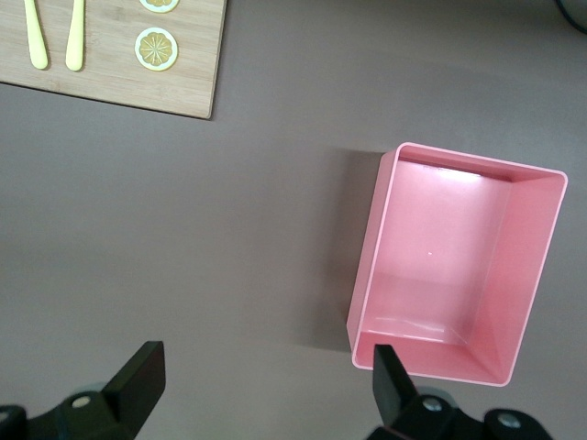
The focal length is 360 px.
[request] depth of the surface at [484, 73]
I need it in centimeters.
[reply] 55.0 cm.
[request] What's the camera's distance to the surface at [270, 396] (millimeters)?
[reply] 622 mm.
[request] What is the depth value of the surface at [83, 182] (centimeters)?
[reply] 55.0 cm.
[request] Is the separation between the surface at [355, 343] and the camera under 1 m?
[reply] Yep.
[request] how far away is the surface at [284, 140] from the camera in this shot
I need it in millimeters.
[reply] 554 mm.
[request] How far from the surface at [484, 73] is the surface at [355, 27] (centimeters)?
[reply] 21.6 cm.
